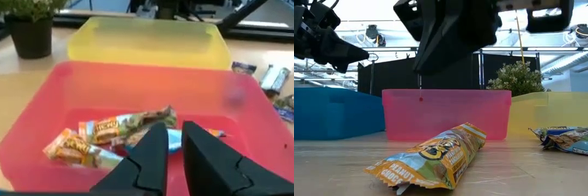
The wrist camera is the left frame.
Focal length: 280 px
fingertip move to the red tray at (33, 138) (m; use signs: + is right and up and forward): [-0.124, -0.092, +0.143]
